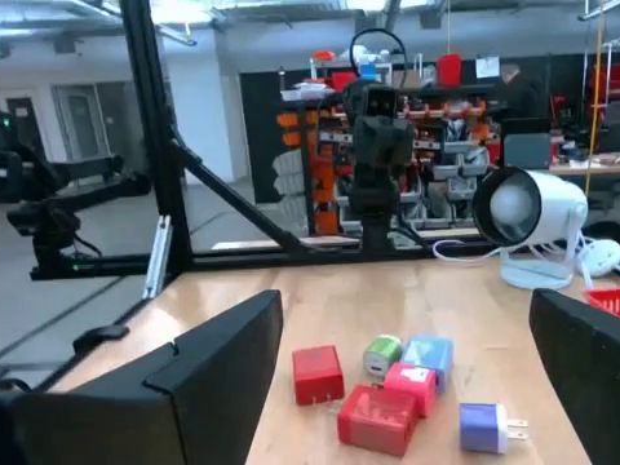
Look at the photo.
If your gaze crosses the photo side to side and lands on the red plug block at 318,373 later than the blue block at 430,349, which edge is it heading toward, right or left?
left
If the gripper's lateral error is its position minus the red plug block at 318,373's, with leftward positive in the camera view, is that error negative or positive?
negative
